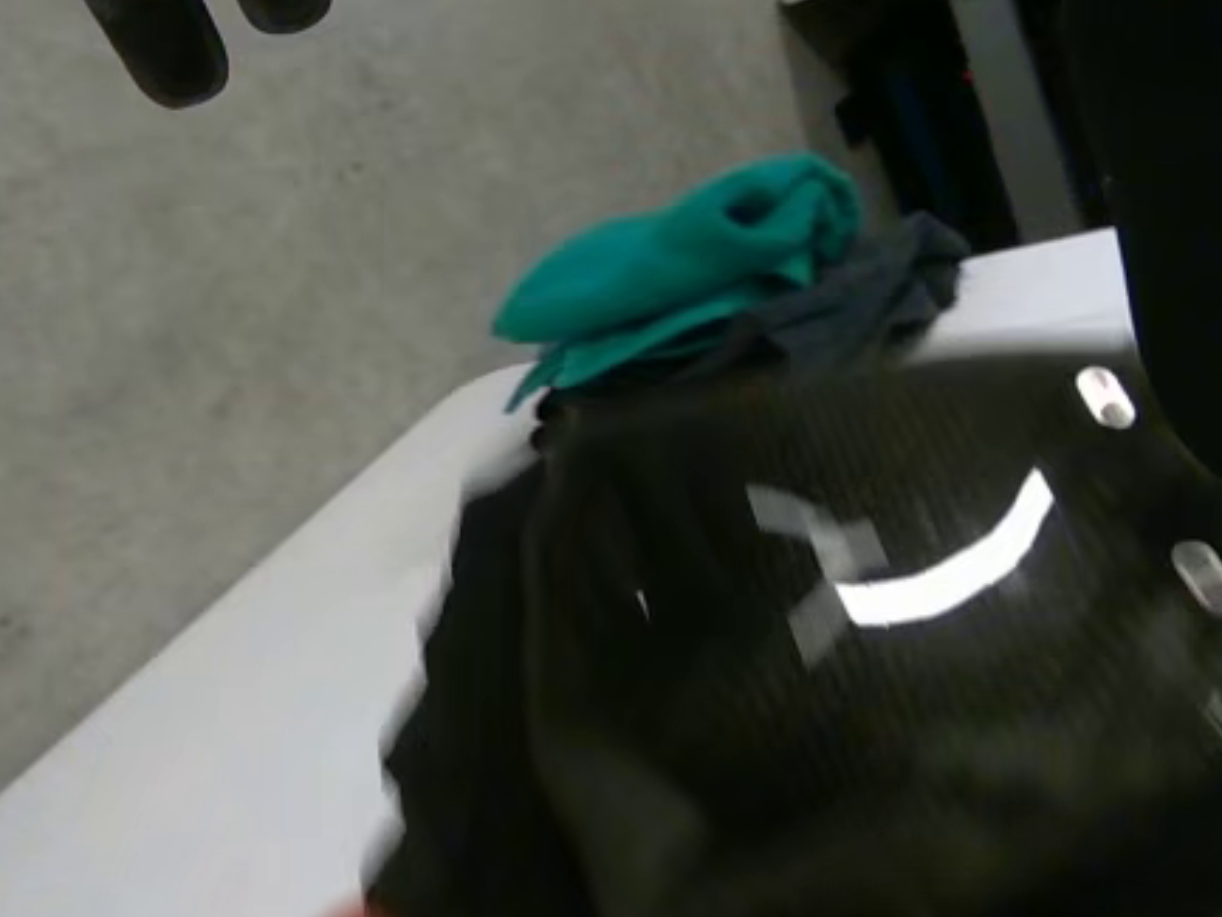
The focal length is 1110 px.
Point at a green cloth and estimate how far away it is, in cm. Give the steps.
Location: (625, 292)
Edge pixels: (517, 340), (857, 204)
Size in the image = √((857 − 517)² + (340 − 204)²) = 366 px
True size ≈ 21.9 cm
Depth = focal length × true size ÷ size in the image = 1110 × 21.9 ÷ 366 = 66.4 cm
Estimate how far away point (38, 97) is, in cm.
71.4
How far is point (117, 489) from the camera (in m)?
0.712
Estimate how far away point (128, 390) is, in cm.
73.1
